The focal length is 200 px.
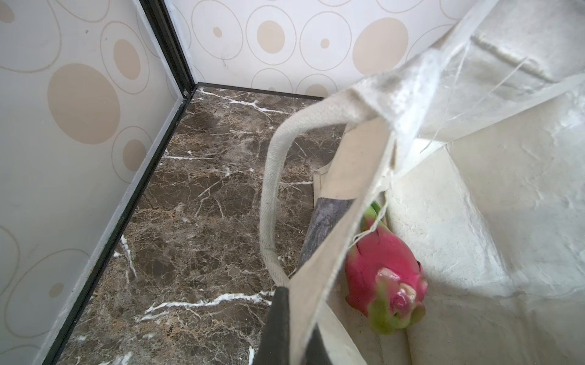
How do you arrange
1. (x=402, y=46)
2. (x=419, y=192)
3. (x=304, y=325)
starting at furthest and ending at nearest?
(x=402, y=46) > (x=419, y=192) > (x=304, y=325)

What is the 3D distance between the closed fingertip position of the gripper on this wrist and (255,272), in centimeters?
21.7

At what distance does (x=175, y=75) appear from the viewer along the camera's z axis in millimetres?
480

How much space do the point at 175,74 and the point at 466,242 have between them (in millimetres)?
613

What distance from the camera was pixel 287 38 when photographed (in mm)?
420

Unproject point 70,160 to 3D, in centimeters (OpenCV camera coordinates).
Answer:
(-30.8, -3.1, 28.8)

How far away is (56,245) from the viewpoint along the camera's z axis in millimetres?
281

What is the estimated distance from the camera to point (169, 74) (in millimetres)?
470

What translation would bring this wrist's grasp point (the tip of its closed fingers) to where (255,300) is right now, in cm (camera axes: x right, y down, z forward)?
(-4.5, 9.8, 18.3)

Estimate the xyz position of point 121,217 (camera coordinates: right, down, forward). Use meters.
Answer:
(-0.303, 0.057, 0.370)

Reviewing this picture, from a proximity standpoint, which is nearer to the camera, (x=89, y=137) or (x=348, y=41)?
(x=89, y=137)

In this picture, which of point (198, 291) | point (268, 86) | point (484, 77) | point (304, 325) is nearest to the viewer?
point (304, 325)

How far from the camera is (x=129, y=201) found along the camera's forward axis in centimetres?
38.5

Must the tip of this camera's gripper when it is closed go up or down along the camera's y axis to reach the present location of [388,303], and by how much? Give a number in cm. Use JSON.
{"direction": "down", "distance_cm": 5.9}

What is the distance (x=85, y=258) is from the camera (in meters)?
0.323

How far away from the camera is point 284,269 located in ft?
0.982

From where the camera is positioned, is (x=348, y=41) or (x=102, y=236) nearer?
(x=102, y=236)

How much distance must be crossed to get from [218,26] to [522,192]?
1.724ft

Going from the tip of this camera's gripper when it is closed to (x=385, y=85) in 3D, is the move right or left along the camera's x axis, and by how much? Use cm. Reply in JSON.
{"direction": "right", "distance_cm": 3.2}

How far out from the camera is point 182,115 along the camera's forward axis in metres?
0.437

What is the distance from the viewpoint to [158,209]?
33.4 centimetres

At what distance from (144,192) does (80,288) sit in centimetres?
15.8

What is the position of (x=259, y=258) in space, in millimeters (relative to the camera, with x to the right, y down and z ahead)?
(-45, 105, 303)

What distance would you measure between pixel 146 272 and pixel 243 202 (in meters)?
0.162

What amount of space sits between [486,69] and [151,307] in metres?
0.389

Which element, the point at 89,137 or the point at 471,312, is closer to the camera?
the point at 471,312

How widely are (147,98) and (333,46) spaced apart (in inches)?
15.47
